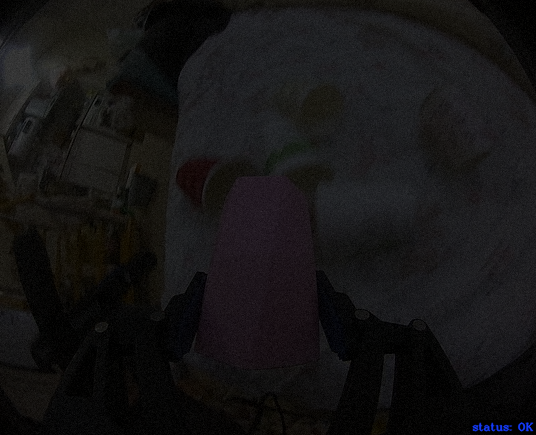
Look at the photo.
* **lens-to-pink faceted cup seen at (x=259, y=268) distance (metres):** 0.096
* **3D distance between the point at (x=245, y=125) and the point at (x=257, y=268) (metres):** 0.285
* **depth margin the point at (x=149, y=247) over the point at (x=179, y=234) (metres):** 1.062
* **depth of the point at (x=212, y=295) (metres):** 0.093
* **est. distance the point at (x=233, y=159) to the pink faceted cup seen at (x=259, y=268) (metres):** 0.157
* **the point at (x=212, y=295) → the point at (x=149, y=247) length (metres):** 1.530
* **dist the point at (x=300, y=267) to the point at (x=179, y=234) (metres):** 0.270
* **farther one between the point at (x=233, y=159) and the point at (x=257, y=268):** point at (x=233, y=159)
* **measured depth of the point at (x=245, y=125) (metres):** 0.313
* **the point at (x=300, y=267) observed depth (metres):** 0.100
